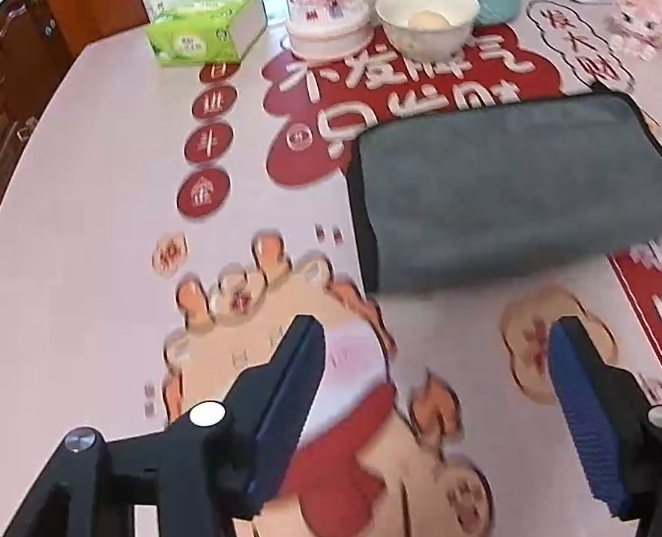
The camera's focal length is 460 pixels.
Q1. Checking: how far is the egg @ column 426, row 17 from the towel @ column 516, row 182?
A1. ~9.4 inches

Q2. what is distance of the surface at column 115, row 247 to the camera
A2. ~16.1 inches

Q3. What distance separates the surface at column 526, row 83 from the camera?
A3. ~16.9 inches

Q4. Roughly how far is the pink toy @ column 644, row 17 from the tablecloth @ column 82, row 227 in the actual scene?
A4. ~26.6 inches

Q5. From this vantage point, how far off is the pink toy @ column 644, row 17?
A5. ~15.3 inches

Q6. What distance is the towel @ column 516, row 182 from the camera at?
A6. ~13.7 inches

